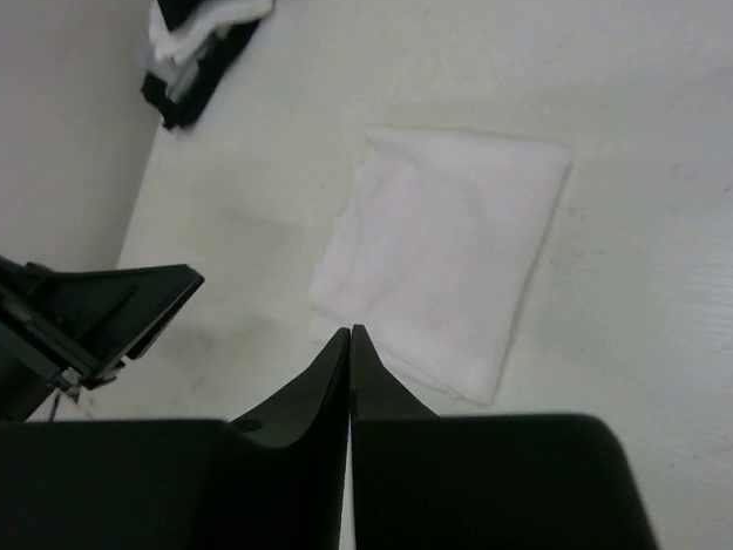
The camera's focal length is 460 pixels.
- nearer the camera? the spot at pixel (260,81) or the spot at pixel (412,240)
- the spot at pixel (412,240)
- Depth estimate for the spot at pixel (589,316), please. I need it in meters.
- 0.260 m
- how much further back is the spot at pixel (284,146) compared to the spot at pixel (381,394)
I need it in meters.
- 0.385 m
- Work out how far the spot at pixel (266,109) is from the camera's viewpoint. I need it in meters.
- 0.512 m
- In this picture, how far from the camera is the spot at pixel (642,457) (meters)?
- 0.230 m
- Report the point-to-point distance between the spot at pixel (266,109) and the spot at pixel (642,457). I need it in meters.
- 0.468 m
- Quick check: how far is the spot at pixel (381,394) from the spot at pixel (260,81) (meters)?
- 0.523 m
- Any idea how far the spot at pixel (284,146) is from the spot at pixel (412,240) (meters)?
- 0.206 m
